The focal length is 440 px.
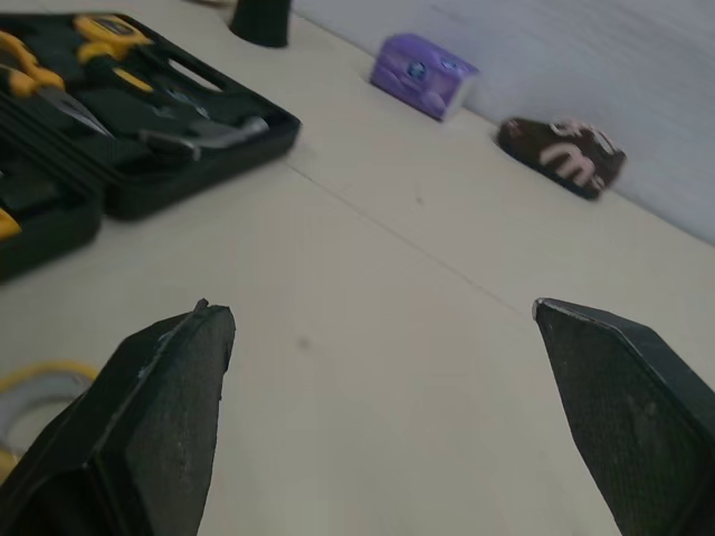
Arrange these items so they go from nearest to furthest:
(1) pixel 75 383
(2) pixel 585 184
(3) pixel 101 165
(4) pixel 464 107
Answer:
(1) pixel 75 383 → (3) pixel 101 165 → (2) pixel 585 184 → (4) pixel 464 107

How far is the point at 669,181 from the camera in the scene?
0.586 m

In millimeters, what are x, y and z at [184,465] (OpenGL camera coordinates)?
(-27, -31, -69)

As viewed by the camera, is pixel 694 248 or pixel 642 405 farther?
pixel 694 248

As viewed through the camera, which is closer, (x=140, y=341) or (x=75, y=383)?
(x=140, y=341)

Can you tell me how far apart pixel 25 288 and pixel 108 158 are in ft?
0.322

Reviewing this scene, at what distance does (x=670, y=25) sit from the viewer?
521 millimetres

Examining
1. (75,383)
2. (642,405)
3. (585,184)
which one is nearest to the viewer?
(642,405)

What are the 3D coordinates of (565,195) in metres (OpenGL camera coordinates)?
(0.266, 0.094, -0.551)

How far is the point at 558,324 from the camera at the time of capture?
9.2 cm

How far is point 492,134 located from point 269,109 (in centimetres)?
36.2

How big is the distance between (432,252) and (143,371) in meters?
0.304

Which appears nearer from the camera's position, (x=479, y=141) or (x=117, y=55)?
(x=117, y=55)

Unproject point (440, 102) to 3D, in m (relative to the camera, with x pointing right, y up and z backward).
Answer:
(0.111, 0.222, -0.573)

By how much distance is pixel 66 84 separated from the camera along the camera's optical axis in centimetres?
31.6

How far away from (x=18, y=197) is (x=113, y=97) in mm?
129

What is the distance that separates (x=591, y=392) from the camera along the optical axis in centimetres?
7.9

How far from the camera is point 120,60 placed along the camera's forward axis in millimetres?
369

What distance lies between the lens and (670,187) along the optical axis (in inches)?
23.18

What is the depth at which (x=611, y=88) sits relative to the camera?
22.55 inches

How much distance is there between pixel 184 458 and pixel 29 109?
11.87 inches

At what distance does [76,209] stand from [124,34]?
24.7 cm

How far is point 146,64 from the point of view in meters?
0.384
